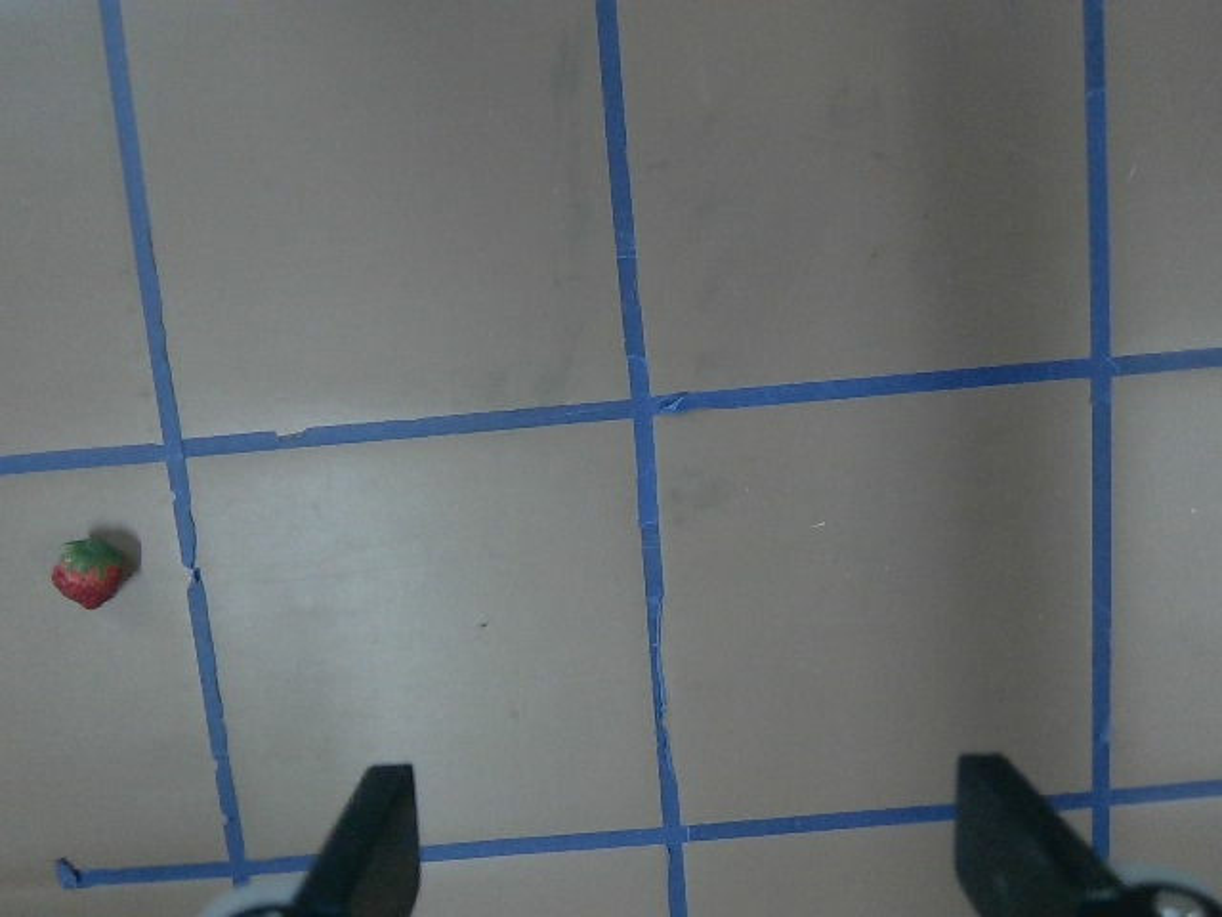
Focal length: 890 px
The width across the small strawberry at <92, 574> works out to 1.3 inches.
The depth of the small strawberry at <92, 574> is 17.4 inches.
